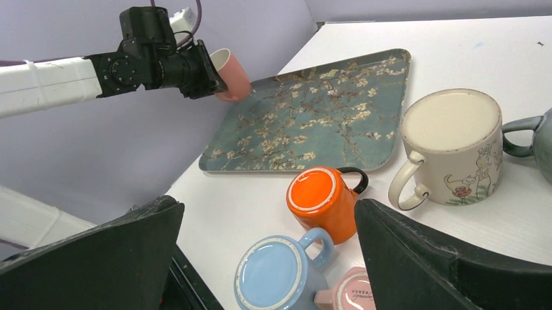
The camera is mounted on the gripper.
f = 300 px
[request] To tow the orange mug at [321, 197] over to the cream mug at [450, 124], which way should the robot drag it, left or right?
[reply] right
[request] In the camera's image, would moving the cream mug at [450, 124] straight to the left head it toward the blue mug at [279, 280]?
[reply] yes
